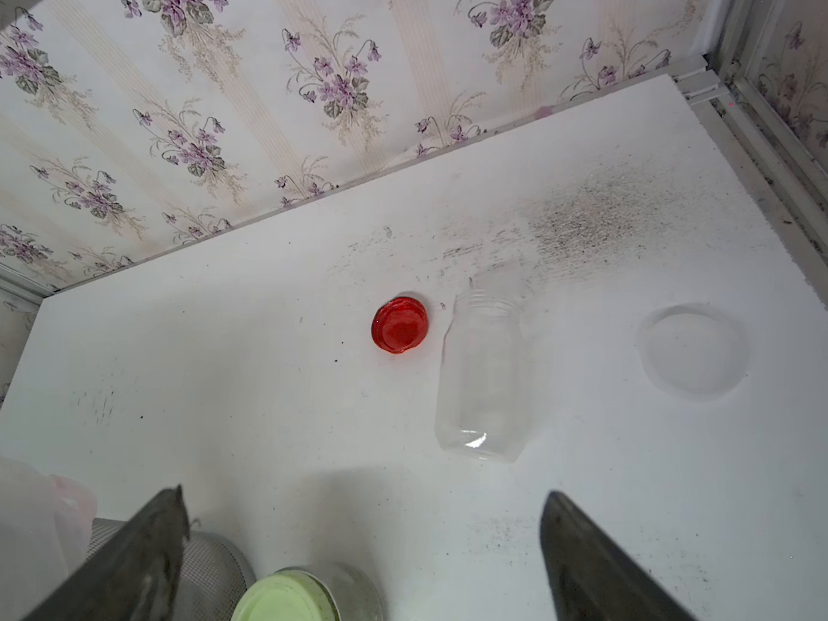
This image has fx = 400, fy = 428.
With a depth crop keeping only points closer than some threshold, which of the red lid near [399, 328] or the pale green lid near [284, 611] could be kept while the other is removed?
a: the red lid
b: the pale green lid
b: the pale green lid
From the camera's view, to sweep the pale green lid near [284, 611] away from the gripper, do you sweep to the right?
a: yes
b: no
b: no
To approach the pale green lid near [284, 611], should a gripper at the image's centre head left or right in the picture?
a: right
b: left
b: left
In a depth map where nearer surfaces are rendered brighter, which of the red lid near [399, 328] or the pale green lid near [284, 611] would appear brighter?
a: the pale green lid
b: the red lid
a: the pale green lid
